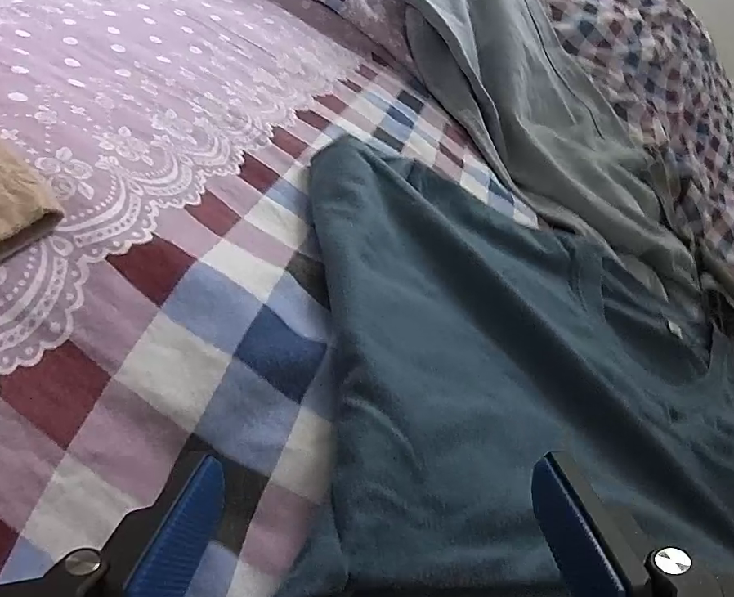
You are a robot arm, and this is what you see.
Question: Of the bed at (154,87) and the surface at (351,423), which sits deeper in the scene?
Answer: The bed at (154,87)

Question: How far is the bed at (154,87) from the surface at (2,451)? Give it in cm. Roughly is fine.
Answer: 20 cm

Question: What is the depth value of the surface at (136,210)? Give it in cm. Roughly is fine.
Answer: 15 cm

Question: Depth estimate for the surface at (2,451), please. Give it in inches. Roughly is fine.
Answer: 3 in

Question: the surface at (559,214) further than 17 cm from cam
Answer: Yes

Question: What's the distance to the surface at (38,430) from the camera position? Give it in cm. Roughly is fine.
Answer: 10 cm

